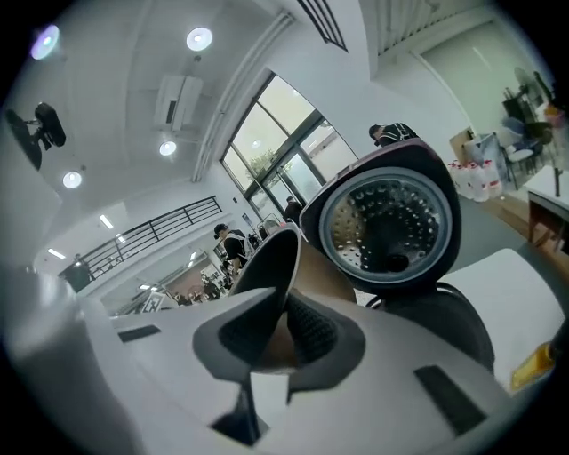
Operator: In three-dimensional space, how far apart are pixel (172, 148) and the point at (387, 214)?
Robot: 5.1 m
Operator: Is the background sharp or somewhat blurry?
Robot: Somewhat blurry
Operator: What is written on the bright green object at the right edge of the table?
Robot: The object at the right edge is yellow, not green, and no writing on it can be made out.
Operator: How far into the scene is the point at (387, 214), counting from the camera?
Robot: 0.2 m
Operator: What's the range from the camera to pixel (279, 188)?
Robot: 3.9 m
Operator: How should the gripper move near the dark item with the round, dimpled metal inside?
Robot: Slowly, without bumping its rim
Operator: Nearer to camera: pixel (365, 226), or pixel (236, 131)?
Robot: pixel (365, 226)
